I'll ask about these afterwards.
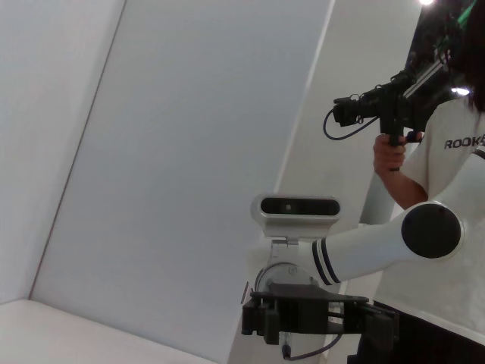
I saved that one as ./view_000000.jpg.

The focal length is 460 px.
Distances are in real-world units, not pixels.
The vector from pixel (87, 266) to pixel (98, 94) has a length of 324 mm.
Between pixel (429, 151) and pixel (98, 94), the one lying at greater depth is pixel (429, 151).
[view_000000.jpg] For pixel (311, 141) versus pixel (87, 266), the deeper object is pixel (311, 141).
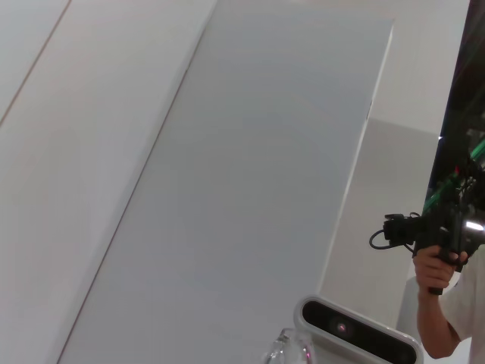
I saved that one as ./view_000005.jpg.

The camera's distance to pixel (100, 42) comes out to 642 mm.
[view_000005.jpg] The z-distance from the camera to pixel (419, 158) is 1957 mm.
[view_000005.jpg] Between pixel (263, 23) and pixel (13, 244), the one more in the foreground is pixel (13, 244).
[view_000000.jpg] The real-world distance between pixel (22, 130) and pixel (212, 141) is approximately 325 mm.
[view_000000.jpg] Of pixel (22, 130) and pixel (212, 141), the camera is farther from pixel (212, 141).
